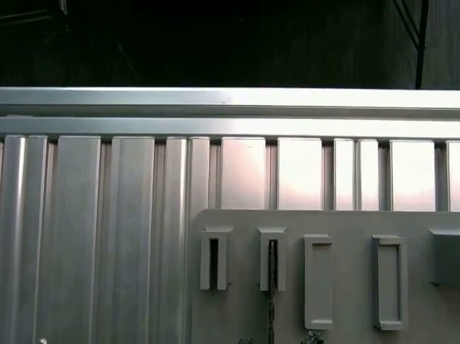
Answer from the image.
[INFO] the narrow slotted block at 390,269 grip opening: 20 mm
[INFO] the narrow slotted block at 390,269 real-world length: 60 mm
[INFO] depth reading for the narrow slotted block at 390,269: 211 mm
